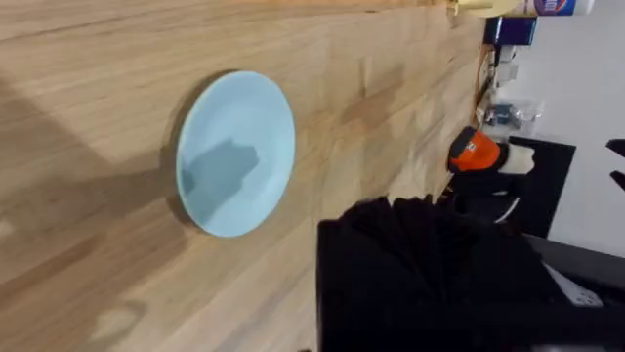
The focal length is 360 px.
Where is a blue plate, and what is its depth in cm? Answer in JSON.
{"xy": [235, 154], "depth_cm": 24.6}
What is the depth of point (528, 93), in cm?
230.9
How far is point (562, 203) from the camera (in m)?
2.34
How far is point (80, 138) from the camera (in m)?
0.16
